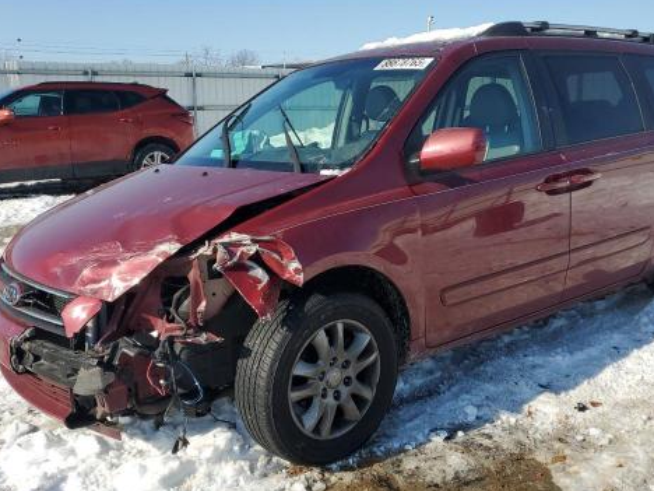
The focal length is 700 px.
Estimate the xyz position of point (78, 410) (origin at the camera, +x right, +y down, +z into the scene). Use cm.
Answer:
(-100, 66, 287)

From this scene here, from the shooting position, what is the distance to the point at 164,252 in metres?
2.80

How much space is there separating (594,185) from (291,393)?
227cm

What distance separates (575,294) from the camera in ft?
13.6

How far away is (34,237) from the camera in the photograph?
137 inches

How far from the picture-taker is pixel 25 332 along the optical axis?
303 cm

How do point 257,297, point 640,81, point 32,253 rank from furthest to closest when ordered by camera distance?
1. point 640,81
2. point 32,253
3. point 257,297

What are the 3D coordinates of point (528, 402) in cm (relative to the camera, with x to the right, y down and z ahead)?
(107, 83, 364)

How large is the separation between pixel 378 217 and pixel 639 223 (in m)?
2.23

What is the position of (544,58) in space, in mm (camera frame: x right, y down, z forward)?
(1280, -1104, 4041)

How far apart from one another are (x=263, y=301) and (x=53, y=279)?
0.94 m

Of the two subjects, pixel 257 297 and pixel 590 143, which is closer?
pixel 257 297

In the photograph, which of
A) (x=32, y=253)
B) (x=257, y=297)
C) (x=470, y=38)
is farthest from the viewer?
(x=470, y=38)

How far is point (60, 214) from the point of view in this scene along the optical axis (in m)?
3.65

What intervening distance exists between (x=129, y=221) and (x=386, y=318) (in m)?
1.22

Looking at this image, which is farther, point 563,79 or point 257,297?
point 563,79

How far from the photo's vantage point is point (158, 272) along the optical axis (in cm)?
287

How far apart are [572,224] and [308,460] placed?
2.04 metres

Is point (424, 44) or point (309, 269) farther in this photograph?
point (424, 44)

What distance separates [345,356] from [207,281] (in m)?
0.72

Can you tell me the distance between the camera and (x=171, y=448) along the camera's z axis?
3.26 metres

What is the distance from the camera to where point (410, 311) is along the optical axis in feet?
10.9

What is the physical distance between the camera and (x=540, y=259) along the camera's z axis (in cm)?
381
